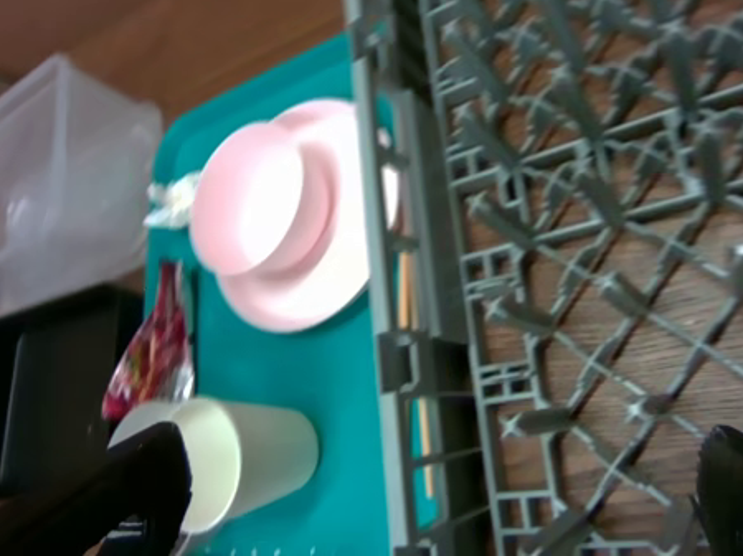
How far to the side of the end effector does the cup lie? A rough figure will do. Spell it out.
left: twelve centimetres
In which direction and by how much should the end effector translate sideways to align with the red wrapper? A rough figure will do. Spell it out.
left: twenty-five centimetres
What forward distance along the gripper's axis separates the fingertips from the cup? A rough figure will do. Spell it out.
sixteen centimetres
In the wrist-mounted camera's picture, how far above or below the tool's aim does the cup appear? A rough figure will do. Spell it out.
down: sixteen centimetres
Tell me the along-axis distance from the gripper's tips to the red wrapper. A rough figure will do. Spell it out.
thirty centimetres
